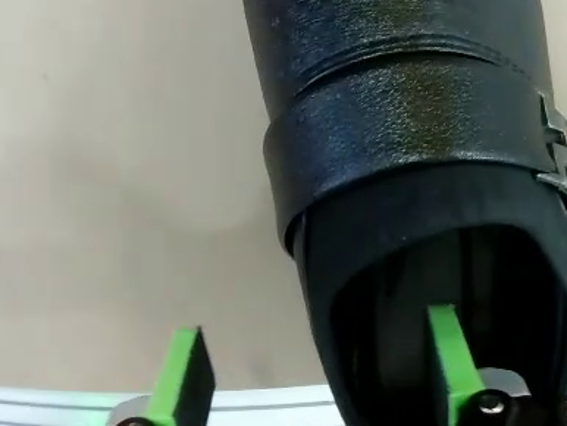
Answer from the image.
distance from the spot at [335, 147] to the spot at [563, 52] (millimetres)? A rough figure will do.
121 mm
what is distance between the spot at [461, 375] and the spot at [554, 31]
Give it in millimetres. A rough figure will do.
129 mm
Quick one: depth of the spot at [554, 31] (millimetres)? A rough figure will do.
166 mm
How far are the spot at [226, 169] and the spot at [163, 334] from each other (millimetres)? A rough figure will do.
83 mm
